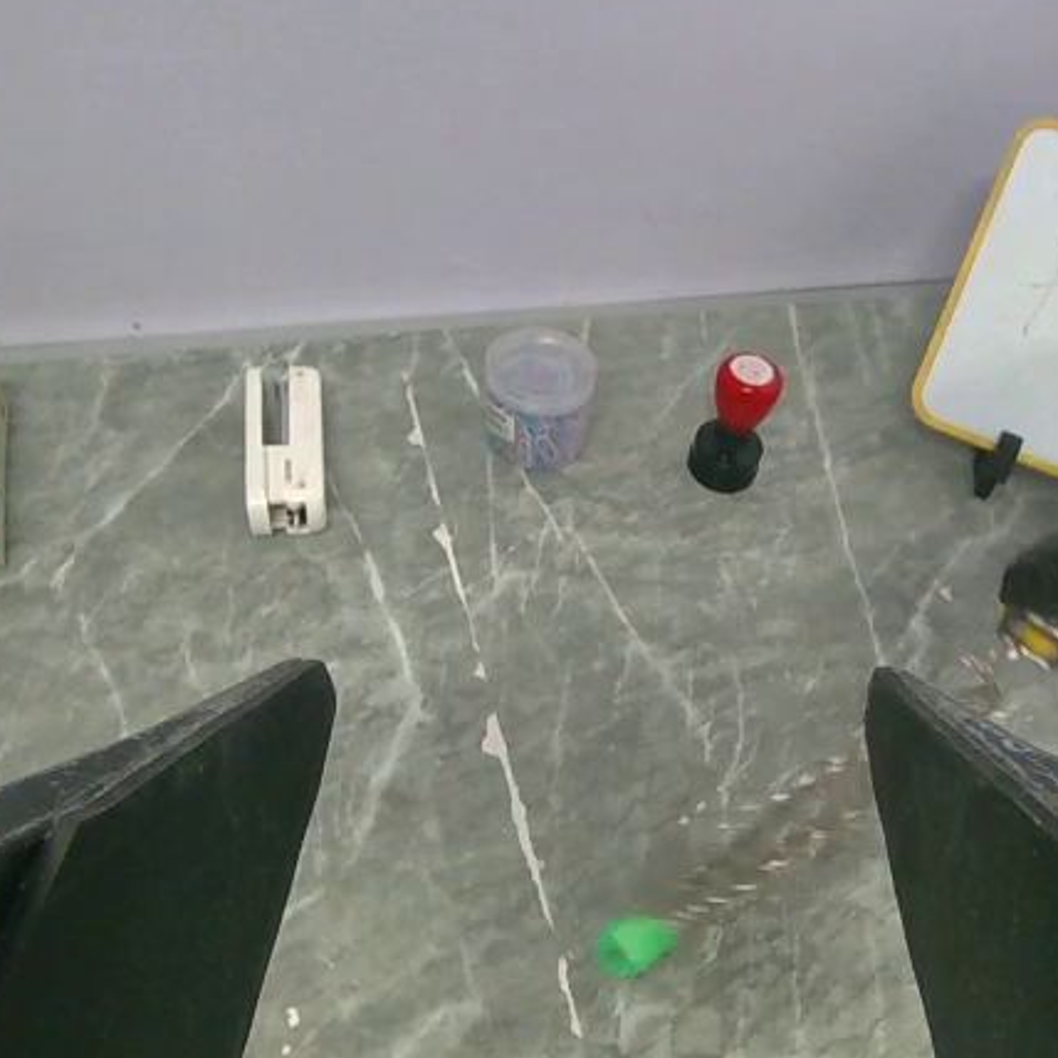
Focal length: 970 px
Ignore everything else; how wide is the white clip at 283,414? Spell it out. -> Four centimetres
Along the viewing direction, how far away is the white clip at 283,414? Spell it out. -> Fifty-one centimetres
